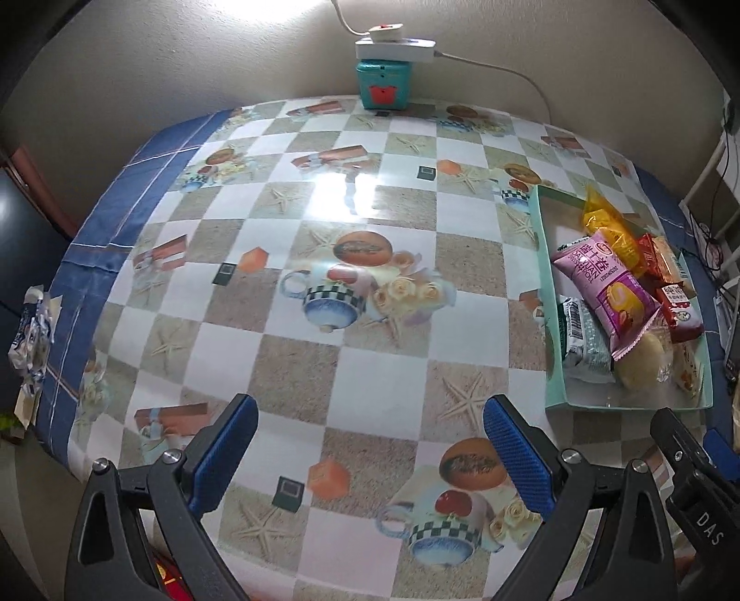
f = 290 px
> Please tell me the depth of the point at (426, 554) as seen from the camera. In centimeters, please. No need to be exact. Reply in plain English.
About 14 centimeters from the camera.
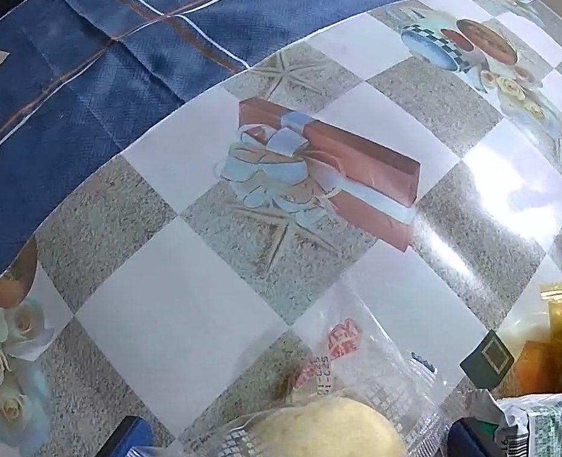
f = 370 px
> Please tell me the depth of the point at (226, 204) as seen from the camera. In centimeters, please. No need to be exact. Reply in plain English.
About 16 centimeters from the camera.
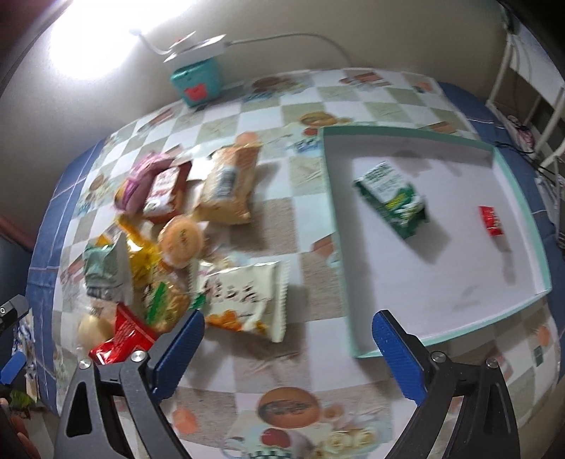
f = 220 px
> Please tell me the depth of the point at (383, 194) as seen from the camera. In centimeters, please. No need to be exact. Reply in plain English.
About 18 centimeters from the camera.
